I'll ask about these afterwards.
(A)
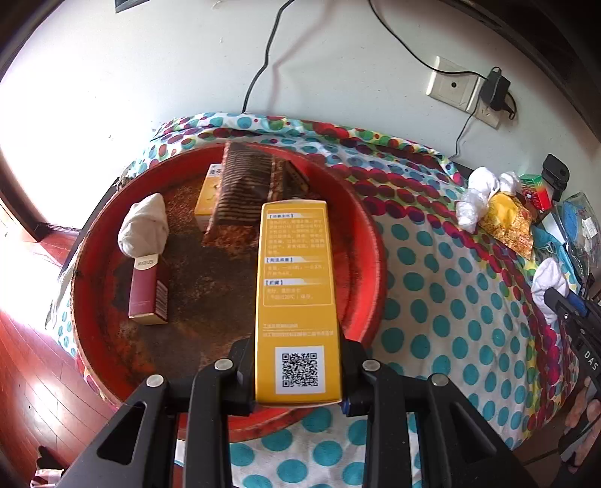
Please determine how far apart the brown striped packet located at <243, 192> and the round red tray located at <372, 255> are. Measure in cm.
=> 12.6
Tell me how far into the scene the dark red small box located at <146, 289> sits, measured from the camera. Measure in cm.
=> 17.3
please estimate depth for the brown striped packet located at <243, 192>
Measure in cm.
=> 18.6
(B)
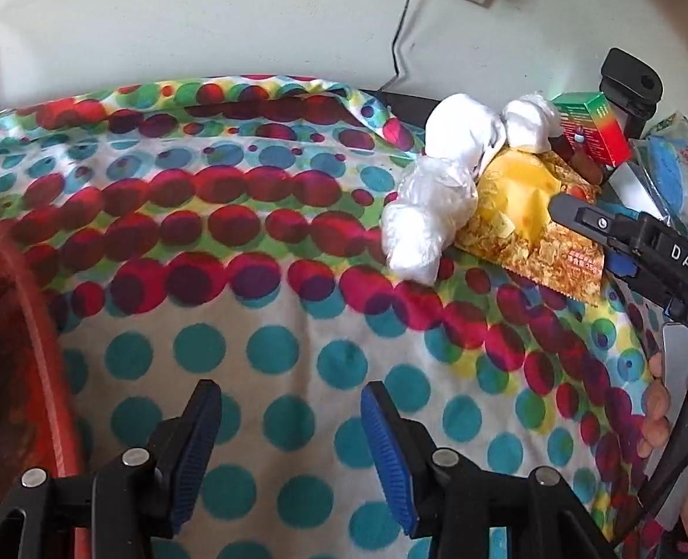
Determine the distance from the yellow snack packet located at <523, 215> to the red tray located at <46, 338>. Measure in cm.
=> 27.0
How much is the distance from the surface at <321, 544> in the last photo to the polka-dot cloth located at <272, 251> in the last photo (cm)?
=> 14.8
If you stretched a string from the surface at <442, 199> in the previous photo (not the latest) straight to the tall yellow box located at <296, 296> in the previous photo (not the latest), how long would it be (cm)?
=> 33.3
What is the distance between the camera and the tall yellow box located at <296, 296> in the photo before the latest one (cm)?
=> 8.5
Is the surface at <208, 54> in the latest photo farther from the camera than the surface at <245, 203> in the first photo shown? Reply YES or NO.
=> YES
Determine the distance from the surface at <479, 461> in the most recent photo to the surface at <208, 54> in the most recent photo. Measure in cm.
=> 34.7
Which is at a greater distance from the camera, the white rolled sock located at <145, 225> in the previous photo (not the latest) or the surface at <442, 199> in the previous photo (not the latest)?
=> surface at <442, 199> in the previous photo (not the latest)
